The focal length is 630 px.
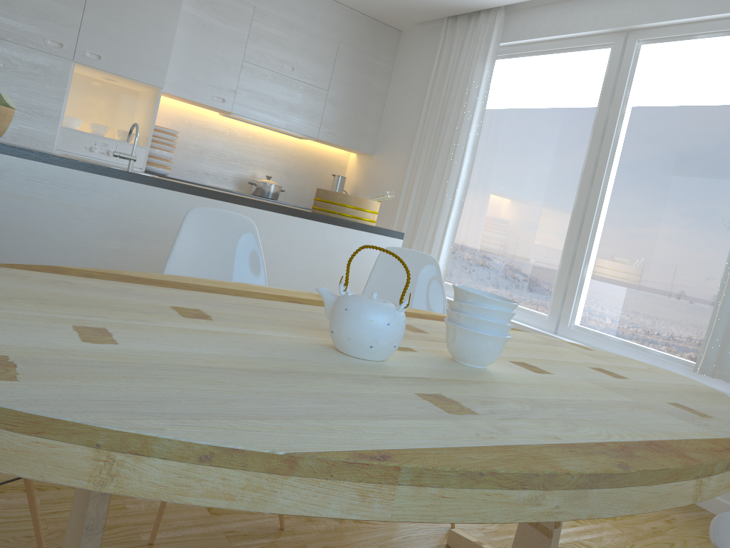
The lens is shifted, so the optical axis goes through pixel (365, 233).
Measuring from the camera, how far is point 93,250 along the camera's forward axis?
8.68 feet

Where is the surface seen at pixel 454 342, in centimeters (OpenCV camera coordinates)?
(19, 23, 135)

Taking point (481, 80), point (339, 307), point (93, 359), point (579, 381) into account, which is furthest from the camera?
point (481, 80)

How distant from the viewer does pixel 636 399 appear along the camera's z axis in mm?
1419

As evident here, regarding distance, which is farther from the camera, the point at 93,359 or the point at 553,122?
the point at 553,122

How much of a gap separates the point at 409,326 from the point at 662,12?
9.60ft

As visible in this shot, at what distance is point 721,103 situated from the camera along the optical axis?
3.36m

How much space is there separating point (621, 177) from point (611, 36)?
92 cm

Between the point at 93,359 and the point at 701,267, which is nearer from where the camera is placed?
the point at 93,359

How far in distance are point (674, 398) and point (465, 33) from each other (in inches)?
155

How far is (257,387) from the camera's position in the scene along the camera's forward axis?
871 mm

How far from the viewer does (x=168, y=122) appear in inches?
200

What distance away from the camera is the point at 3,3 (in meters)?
3.85

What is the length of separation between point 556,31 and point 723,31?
1.10 m

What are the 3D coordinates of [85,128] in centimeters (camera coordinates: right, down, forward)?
(-210, -79, 474)

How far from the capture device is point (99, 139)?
4.28 meters

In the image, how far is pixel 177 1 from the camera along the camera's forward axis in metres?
4.41

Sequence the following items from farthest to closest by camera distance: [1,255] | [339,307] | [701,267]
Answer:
[701,267], [1,255], [339,307]

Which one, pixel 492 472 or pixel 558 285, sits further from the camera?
pixel 558 285

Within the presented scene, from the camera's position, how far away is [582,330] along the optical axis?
3.79 meters

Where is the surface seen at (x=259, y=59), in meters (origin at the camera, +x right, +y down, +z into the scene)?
(-0.84, -1.39, 5.02)

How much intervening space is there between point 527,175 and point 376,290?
2220 mm

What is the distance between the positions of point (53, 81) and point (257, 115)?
153cm
